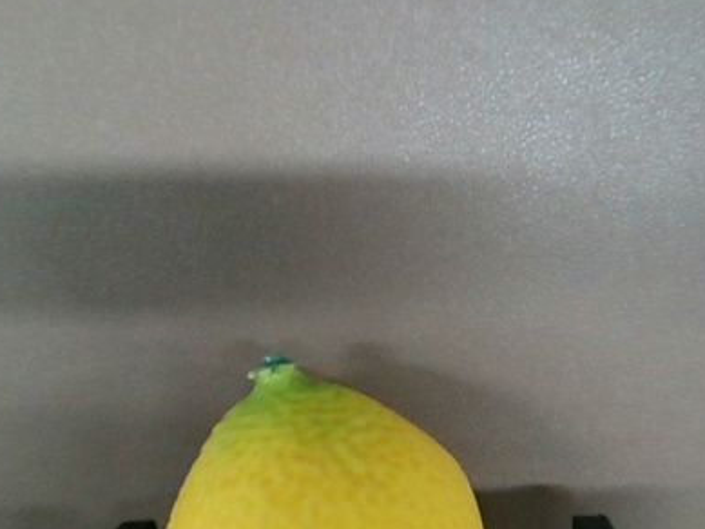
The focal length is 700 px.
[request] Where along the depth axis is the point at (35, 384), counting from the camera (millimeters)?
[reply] 158 mm
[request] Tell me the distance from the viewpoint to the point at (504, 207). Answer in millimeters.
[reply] 146 mm
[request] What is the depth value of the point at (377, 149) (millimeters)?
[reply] 146 mm
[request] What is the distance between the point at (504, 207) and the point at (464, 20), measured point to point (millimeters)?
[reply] 39 mm
